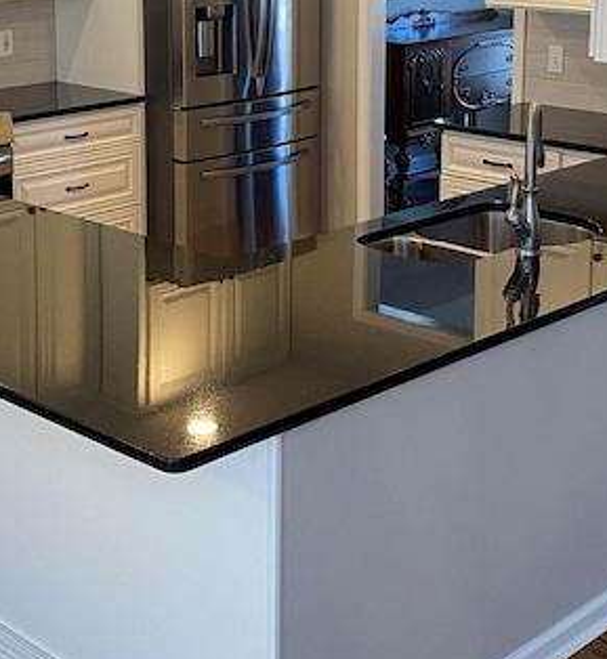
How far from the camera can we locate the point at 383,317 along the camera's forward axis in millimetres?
3037

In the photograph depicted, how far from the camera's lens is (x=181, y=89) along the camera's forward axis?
583 centimetres

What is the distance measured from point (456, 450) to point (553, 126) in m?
2.42

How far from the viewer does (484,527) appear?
3193 mm

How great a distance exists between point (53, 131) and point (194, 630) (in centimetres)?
315

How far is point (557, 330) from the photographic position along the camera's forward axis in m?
3.28

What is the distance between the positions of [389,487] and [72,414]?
2.35 ft

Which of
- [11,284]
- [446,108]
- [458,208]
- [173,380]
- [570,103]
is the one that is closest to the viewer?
[173,380]

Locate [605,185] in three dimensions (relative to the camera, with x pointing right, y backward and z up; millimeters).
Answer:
(855, -4263, 410)

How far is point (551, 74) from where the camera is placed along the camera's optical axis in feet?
18.0

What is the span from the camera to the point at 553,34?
17.9 feet

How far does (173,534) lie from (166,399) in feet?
1.31

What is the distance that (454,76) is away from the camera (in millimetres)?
8232

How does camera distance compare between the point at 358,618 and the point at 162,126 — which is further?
the point at 162,126

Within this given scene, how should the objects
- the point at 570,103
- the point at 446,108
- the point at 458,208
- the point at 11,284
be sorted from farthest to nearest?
the point at 446,108, the point at 570,103, the point at 458,208, the point at 11,284

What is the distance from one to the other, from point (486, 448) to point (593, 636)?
73 centimetres

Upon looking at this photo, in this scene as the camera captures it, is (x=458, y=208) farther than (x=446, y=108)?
No

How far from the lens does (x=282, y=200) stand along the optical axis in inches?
247

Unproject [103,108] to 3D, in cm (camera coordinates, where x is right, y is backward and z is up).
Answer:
(-79, -578, 87)

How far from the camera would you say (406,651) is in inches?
120

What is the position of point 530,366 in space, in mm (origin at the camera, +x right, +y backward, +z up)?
(484, -3227, -77)

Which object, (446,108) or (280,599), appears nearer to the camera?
(280,599)

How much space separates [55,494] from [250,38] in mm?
3202
